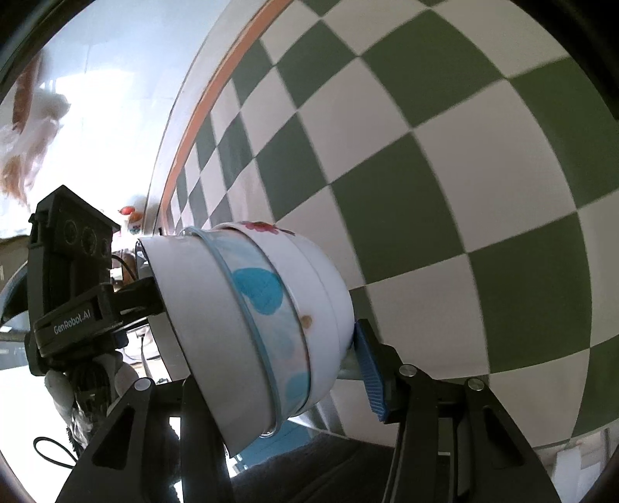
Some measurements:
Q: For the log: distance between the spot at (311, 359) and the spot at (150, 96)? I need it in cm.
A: Roughly 46.2 cm.
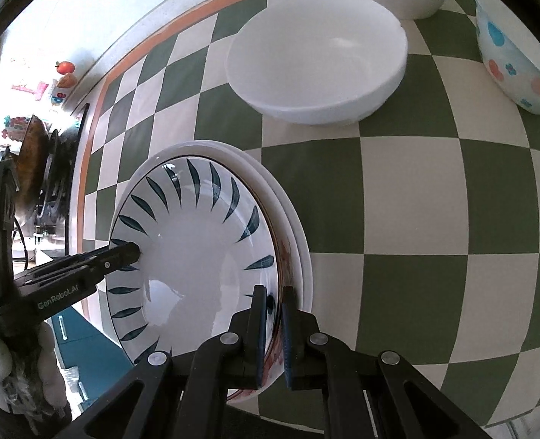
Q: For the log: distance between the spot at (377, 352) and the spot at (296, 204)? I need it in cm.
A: Roughly 11.9 cm.
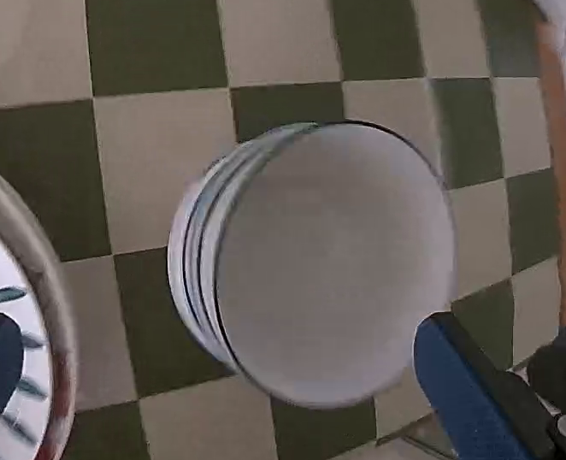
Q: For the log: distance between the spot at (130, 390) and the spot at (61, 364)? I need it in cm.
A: Roughly 6.9 cm.
